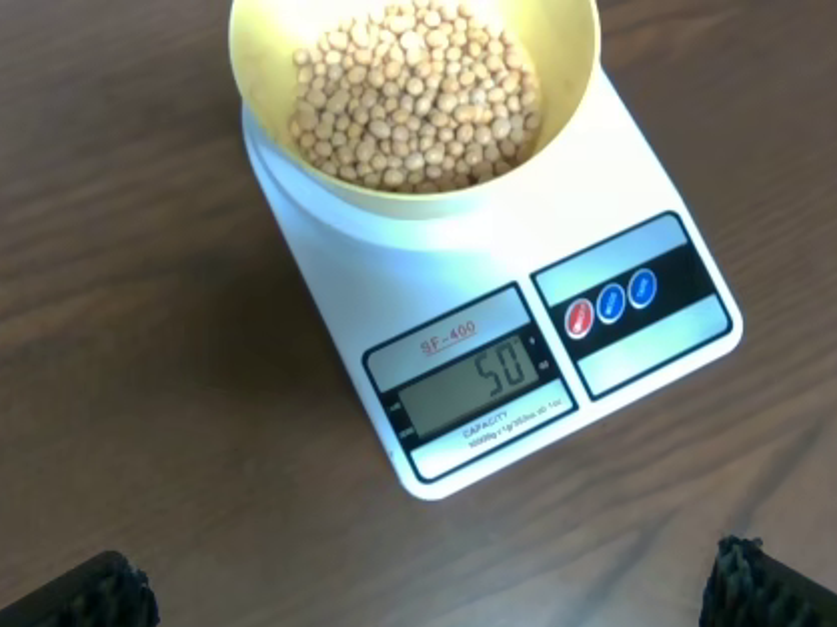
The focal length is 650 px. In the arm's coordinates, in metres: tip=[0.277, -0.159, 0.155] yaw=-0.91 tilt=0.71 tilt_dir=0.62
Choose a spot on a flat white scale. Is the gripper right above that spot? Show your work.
Flat white scale: pixel (327, 281)
Going straight down, the gripper lands at: (411, 555)
Offset right in the image ≈ -0.035 m
Offset up in the image ≈ 0.102 m
Image right, in the arm's axes = (cos(yaw), sin(yaw)) = (cos(-0.91), sin(-0.91)) = (0.614, -0.790)
Image up, in the arm's axes = (-sin(yaw), cos(yaw)) = (0.790, 0.614)
Move = offset right * image right + offset up * image up = -0.035 * (0.614, -0.790) + 0.102 * (0.790, 0.614) = (0.059, 0.090) m
Target = tip + move = (0.277, -0.159) + (0.059, 0.090) = (0.336, -0.069) m
Distance to move = sqrt(0.059^2 + 0.090^2) = 0.108 m
Lined up (within 0.02 m)? 0.108 >= 0.02, so no
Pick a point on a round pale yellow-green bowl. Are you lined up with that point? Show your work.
Round pale yellow-green bowl: pixel (257, 59)
Going straight down, the gripper lands at: (411, 555)
Offset right in the image ≈ -0.055 m
Offset up in the image ≈ 0.159 m
Image right, in the arm's axes = (cos(yaw), sin(yaw)) = (cos(-0.91), sin(-0.91)) = (0.614, -0.790)
Image up, in the arm's axes = (-sin(yaw), cos(yaw)) = (0.790, 0.614)
Move = offset right * image right + offset up * image up = -0.055 * (0.614, -0.790) + 0.159 * (0.790, 0.614) = (0.092, 0.141) m
Target = tip + move = (0.277, -0.159) + (0.092, 0.141) = (0.369, -0.018) m
Distance to move = sqrt(0.092^2 + 0.141^2) = 0.168 m
Lined up (within 0.02 m)? 0.168 >= 0.02, so no
